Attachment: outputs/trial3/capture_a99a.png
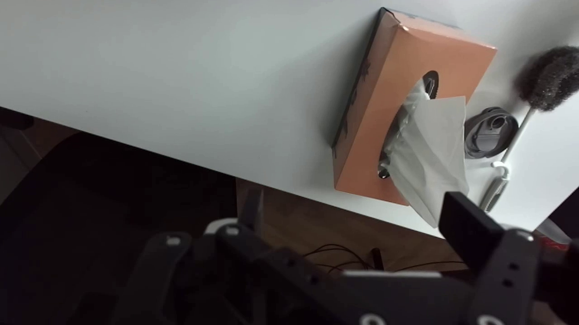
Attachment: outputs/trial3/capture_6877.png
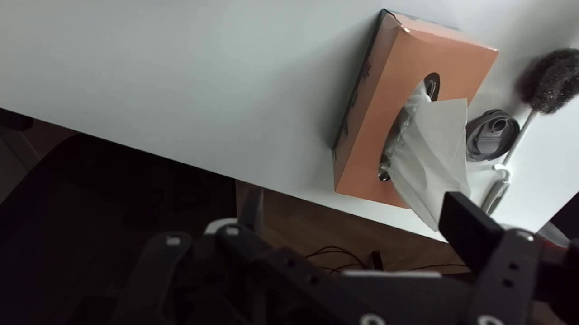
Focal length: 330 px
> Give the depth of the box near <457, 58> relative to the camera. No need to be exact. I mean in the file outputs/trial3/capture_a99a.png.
Its depth is about 37 centimetres.
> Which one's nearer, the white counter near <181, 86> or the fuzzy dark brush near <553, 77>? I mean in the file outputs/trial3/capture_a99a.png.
The fuzzy dark brush is nearer.
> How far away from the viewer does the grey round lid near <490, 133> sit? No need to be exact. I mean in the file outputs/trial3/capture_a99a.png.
Approximately 53 centimetres.
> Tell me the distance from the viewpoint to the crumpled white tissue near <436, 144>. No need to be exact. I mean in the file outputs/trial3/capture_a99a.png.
Estimated at 37 centimetres.
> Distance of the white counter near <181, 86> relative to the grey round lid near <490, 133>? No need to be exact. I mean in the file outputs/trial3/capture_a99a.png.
Close to 51 centimetres.
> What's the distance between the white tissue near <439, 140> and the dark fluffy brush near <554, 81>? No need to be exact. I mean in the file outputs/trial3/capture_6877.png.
I get 23 centimetres.
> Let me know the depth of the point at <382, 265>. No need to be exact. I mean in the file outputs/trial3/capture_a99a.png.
Close to 179 centimetres.
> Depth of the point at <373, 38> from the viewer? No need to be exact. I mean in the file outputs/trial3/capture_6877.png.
About 47 centimetres.
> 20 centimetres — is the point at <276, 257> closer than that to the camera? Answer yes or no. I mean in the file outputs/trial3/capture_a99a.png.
Yes.
